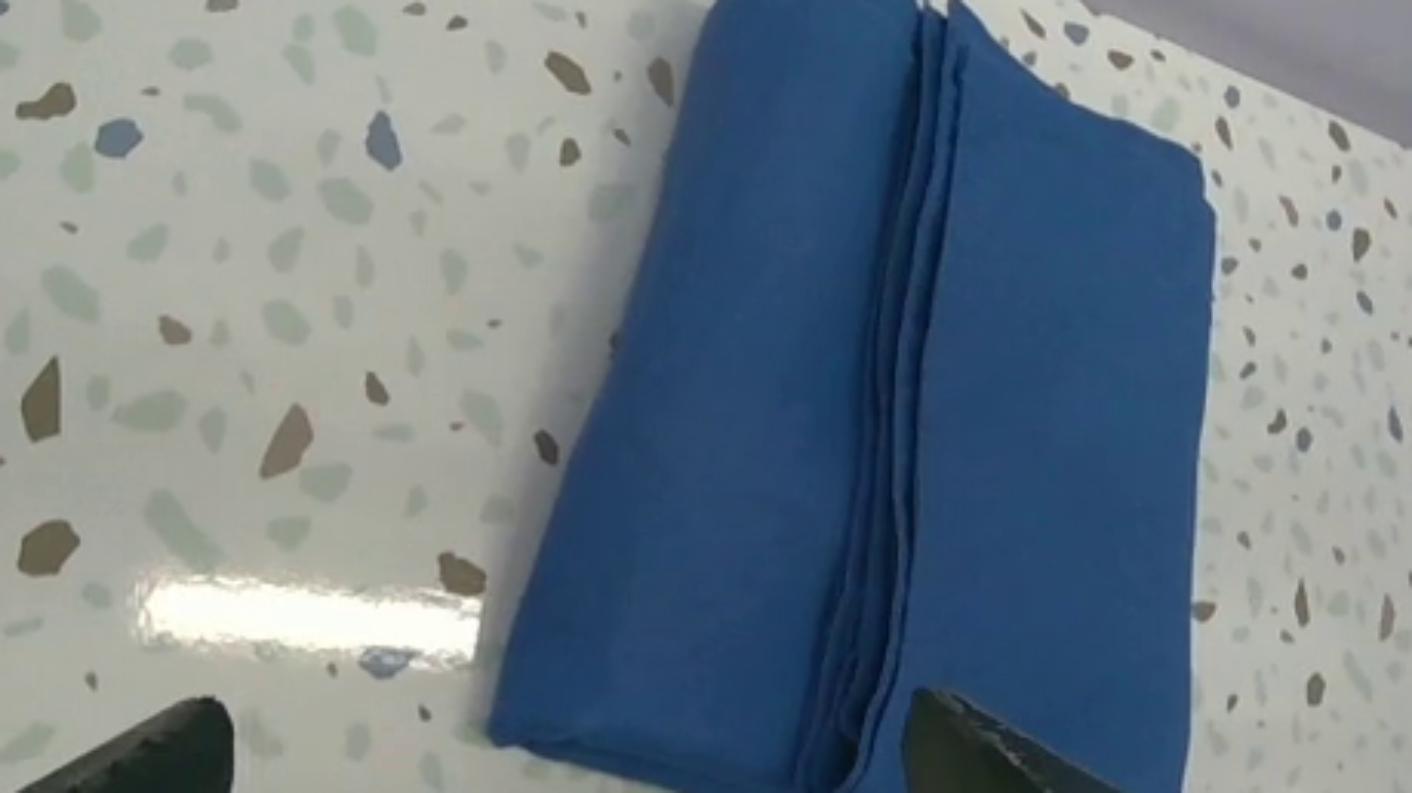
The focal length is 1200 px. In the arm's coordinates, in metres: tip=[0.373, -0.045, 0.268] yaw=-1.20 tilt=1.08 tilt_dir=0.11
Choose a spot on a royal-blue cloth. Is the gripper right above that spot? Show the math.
Royal-blue cloth: pixel (884, 459)
Spot straight below the gripper: (237, 719)
Offset right in the image: about 0.200 m
Offset up in the image: about 0.089 m
Image right, in the arm's axes = (cos(yaw), sin(yaw)) = (cos(-1.20), sin(-1.20)) = (0.362, -0.932)
Image up, in the arm's axes = (-sin(yaw), cos(yaw)) = (0.932, 0.362)
Move = offset right * image right + offset up * image up = 0.200 * (0.362, -0.932) + 0.089 * (0.932, 0.362) = (0.155, -0.154) m
Goal = tip + move = (0.373, -0.045) + (0.155, -0.154) = (0.528, -0.199) m
Distance to move = sqrt(0.155^2 + (-0.154)^2) = 0.218 m
Lined up (within 0.02 m)? 0.218 >= 0.02, so no
